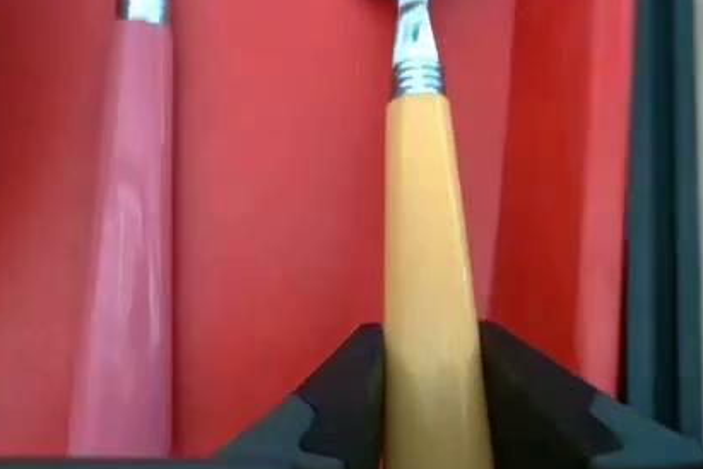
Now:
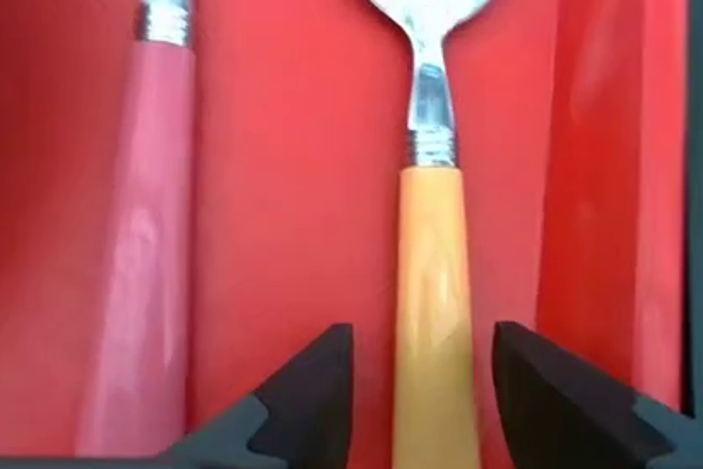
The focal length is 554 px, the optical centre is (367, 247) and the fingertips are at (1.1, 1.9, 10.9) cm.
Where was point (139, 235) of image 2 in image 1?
[124, 208]
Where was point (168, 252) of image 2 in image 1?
[151, 221]
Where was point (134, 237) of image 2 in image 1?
[120, 210]
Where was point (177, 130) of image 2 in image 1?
[157, 106]
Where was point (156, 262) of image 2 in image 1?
[141, 237]
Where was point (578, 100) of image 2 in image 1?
[531, 74]
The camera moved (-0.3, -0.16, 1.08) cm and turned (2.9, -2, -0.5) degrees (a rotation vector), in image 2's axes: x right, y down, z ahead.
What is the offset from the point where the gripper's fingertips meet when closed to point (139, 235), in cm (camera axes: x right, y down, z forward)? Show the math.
Match in image 1: (124, 208)
Lens distortion: small
With the camera's turn undone = (124, 208) rotated by (-2.9, 2, 0.5) degrees = (147, 234)
Parallax in x = 147 - 139 = 8 px, too small to triangulate
Depth by eye ≈ 9.8 cm
Right of the camera = (x - centre x) * depth / focal length = (139 - 367) * 9.8 / 554 = -4.0 cm
Down from the camera = (y - centre y) * depth / focal length = (235 - 247) * 9.8 / 554 = -0.2 cm
Offset = (right, down, depth) - fingertips = (-4.0, -0.2, 9.8) - (1.1, 1.9, 10.9) = (-5.1, -2.1, -1.1) cm
Is that point where the fingertips would close? no
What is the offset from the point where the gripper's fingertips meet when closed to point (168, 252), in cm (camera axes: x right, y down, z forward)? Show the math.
Match in image 1: (151, 221)
Lens distortion: small
With the camera's turn undone = (151, 221) rotated by (-2.9, 2, 0.5) degrees = (173, 247)
Parallax in x = 173 - 168 = 5 px, too small to triangulate
Depth by eye ≈ 9.9 cm
Right of the camera = (x - centre x) * depth / focal length = (168 - 367) * 9.9 / 554 = -3.6 cm
Down from the camera = (y - centre y) * depth / focal length = (252 - 247) * 9.9 / 554 = 0.1 cm
Offset = (right, down, depth) - fingertips = (-3.6, 0.1, 9.9) - (1.1, 1.9, 10.9) = (-4.7, -1.8, -1.0) cm
Is that point where the fingertips would close? no
